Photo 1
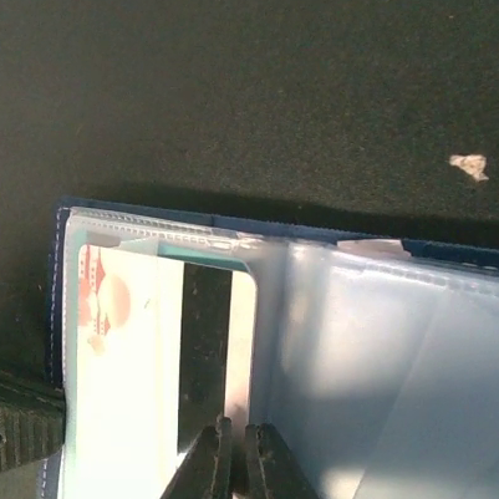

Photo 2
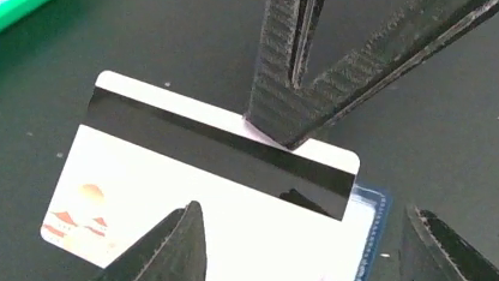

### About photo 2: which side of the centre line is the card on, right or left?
Left.

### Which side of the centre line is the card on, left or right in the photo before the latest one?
Left.

